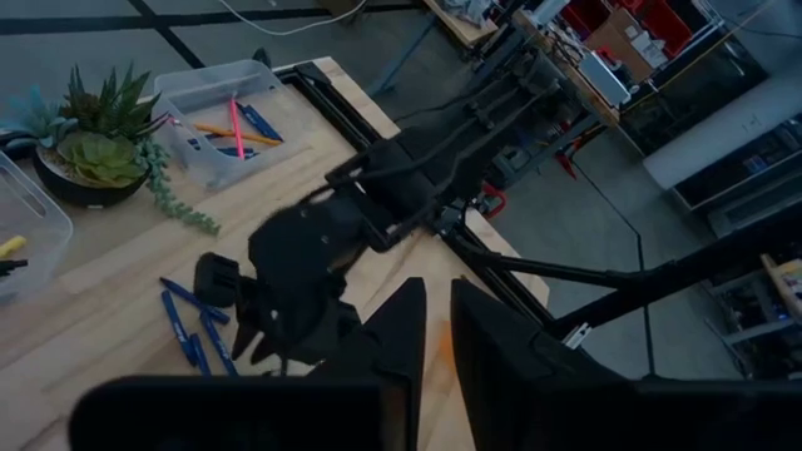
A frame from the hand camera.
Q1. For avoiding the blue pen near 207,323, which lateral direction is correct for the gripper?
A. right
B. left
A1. A.

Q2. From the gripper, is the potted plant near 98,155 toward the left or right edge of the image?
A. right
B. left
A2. B.

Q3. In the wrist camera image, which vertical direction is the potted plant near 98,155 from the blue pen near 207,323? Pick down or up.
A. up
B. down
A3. A.

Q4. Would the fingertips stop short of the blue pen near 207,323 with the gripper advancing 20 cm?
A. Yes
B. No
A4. A.

